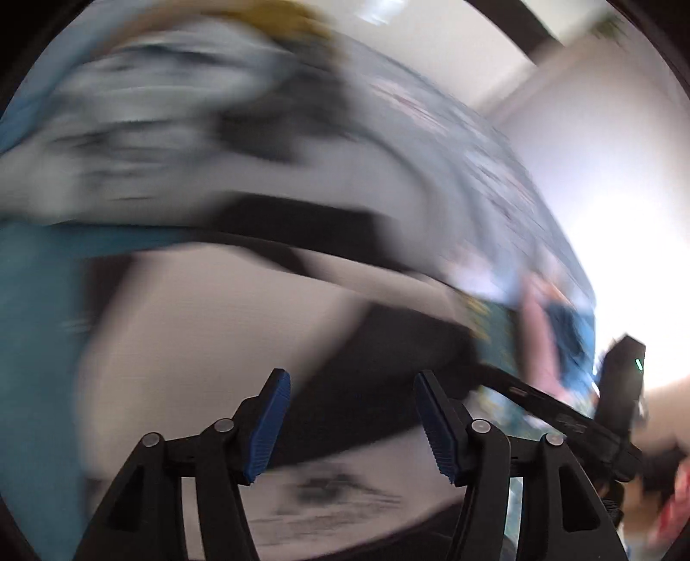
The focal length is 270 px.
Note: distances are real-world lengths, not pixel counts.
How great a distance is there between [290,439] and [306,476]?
38 millimetres

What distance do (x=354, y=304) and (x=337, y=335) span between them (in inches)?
1.26

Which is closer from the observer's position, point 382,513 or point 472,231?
point 382,513

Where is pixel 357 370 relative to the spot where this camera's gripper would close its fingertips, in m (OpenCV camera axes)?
(0.008, 0.024, 0.093)

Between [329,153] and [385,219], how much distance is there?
10.1cm

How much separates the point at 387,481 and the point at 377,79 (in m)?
0.813

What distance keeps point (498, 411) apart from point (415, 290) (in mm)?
244

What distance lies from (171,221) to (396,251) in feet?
0.776

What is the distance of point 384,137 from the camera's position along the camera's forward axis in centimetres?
33.8

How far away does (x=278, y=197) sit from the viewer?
22.8 centimetres

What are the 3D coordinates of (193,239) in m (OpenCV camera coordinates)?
(-0.139, -0.056, 0.205)

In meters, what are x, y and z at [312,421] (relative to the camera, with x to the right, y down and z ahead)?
(-0.029, 0.099, 0.202)

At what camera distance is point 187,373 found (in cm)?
16.5

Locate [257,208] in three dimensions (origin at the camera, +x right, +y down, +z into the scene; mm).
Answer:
(-81, -83, 217)

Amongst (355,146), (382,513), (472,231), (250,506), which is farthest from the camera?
(472,231)

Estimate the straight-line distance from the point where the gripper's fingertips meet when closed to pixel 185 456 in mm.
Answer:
87

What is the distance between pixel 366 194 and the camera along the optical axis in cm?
27.8

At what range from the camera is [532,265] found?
16.94 inches

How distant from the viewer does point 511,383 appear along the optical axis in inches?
7.50

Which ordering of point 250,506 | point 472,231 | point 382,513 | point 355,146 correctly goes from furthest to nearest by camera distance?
point 472,231
point 355,146
point 382,513
point 250,506

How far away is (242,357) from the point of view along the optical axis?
185 mm

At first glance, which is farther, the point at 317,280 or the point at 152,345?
the point at 317,280

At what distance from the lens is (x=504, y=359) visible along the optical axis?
14.66 inches

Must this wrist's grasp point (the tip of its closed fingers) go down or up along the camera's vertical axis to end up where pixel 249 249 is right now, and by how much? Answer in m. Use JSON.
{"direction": "up", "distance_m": 0.078}

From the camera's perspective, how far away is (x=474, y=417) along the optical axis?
0.988 ft

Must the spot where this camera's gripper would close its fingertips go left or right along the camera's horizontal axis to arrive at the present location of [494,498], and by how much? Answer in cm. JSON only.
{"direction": "right", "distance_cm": 3.6}

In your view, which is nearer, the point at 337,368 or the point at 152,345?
the point at 152,345
